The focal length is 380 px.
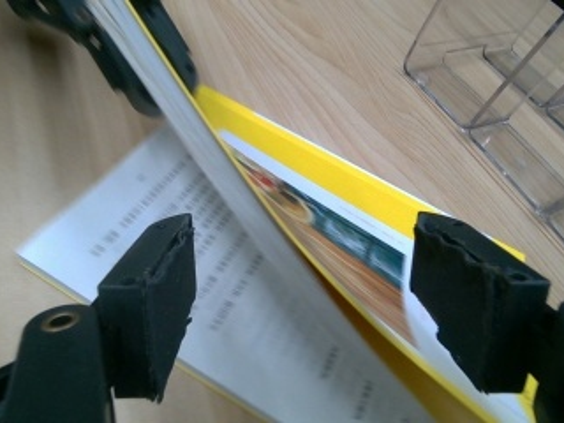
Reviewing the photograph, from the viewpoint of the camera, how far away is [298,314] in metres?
0.190

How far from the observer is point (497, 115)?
30.9cm

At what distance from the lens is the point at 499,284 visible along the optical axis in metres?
0.070

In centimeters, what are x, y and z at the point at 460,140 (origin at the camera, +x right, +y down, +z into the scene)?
(13.4, -5.4, 29.1)

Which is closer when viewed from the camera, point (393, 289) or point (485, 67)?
point (393, 289)

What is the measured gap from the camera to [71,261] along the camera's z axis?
181mm

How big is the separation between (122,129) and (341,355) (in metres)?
0.179

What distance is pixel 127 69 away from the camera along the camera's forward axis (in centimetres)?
15.9

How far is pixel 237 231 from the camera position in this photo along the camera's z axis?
0.208 meters

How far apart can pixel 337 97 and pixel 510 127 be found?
0.141 metres

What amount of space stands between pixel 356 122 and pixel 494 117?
12.0cm

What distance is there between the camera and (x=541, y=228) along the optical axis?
0.845 feet

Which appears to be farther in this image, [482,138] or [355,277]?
[482,138]

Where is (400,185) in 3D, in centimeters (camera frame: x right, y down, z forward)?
(7.7, -1.7, 25.2)

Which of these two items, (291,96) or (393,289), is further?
(291,96)

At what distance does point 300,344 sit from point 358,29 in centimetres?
28.8

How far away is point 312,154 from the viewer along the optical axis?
0.250 m
